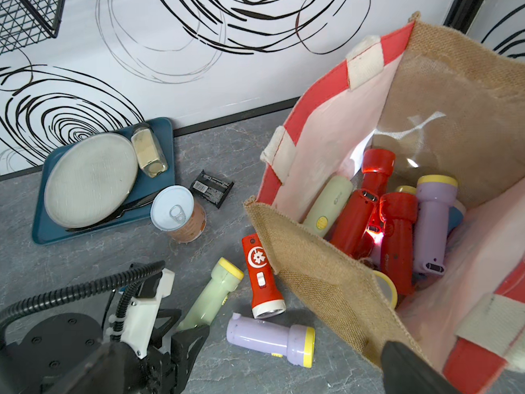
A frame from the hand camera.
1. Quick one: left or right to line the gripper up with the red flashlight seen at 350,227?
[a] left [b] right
[b] right
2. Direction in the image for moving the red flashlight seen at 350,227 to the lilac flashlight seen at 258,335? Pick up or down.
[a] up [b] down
[b] down
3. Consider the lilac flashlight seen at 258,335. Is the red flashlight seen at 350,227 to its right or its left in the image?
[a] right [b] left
[a] right
